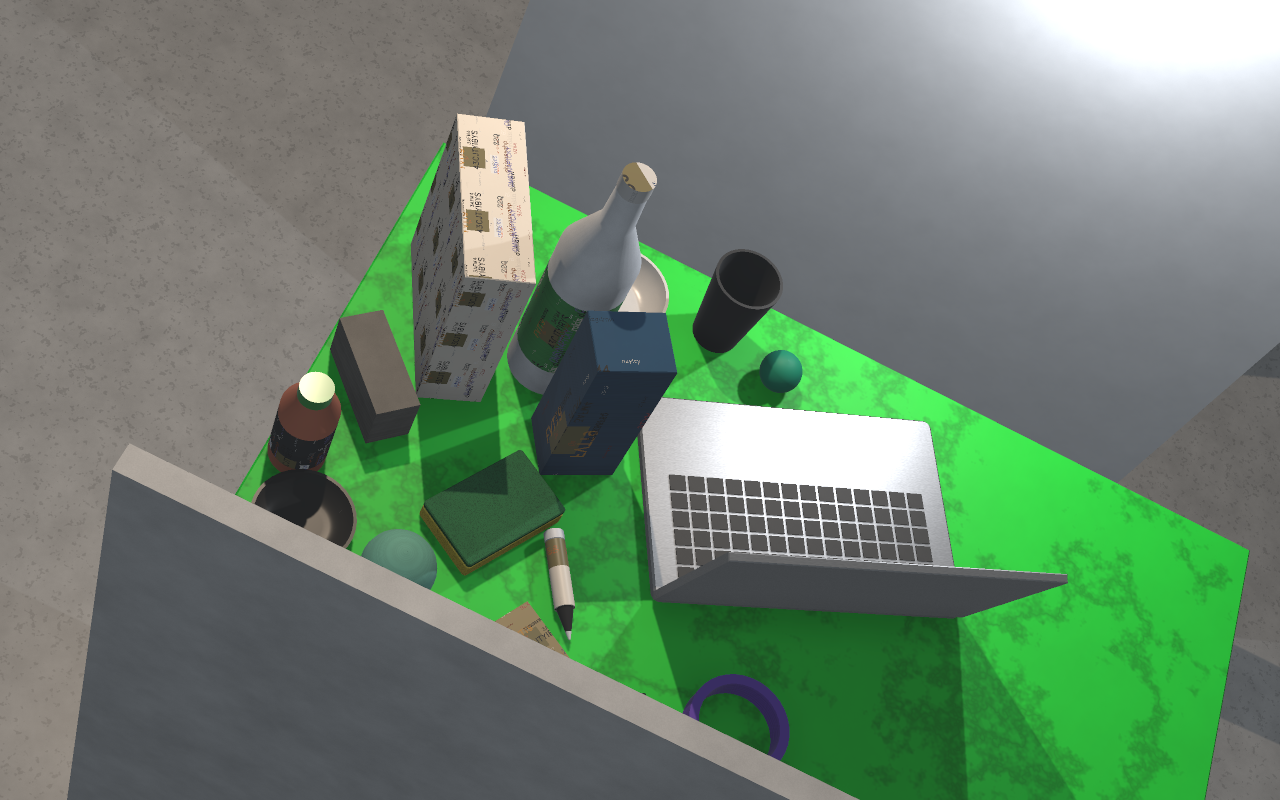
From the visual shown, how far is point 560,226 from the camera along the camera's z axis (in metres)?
1.825

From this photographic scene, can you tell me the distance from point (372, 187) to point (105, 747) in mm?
1503

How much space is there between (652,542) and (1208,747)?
1.919 feet

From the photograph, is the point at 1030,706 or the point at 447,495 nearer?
the point at 447,495

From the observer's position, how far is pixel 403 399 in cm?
160.6

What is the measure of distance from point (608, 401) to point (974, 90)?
26.10 inches

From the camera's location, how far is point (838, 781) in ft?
5.295

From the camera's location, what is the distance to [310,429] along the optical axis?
5.020 feet

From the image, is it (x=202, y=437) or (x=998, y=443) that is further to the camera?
(x=202, y=437)

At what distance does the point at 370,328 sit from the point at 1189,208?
37.03 inches

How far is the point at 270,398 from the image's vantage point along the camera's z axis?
8.410 ft

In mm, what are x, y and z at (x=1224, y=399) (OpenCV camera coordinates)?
(1011, -1, 3127)

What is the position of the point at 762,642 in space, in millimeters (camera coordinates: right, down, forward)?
(112, 223, 1660)

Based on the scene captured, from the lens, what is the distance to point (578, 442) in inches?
64.08

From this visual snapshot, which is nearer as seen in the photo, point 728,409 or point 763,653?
point 763,653

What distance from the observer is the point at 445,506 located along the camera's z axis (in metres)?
1.601

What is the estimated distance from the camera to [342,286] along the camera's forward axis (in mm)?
2692
